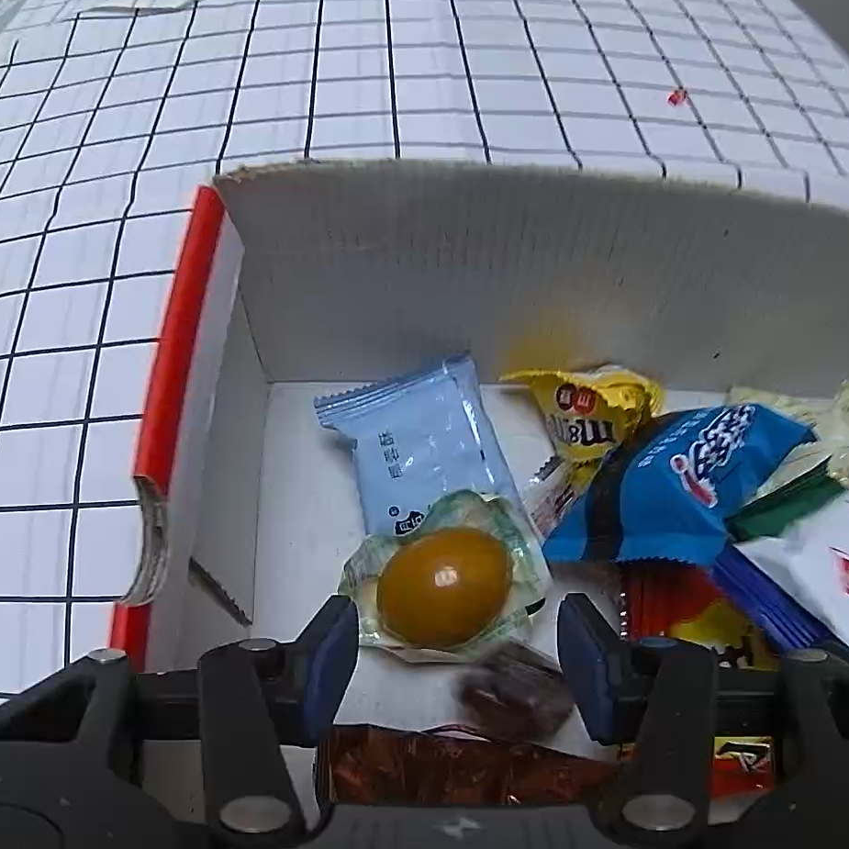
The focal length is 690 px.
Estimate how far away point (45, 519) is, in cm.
24.2
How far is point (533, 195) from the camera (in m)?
0.20
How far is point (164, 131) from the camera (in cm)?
34.6
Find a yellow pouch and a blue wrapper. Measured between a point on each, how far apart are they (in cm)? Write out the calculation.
Yellow pouch: at (590, 409), depth ~ 24.0 cm
Blue wrapper: at (421, 434), depth ~ 24.2 cm
Gap across the image ~ 6.0 cm
Depth gap = 24.2 - 24.0 = 0.2 cm
Distance = sqrt(gap across the image**2 + depth gap**2) = sqrt(6.0**2 + 0.2**2) = 6.0 cm
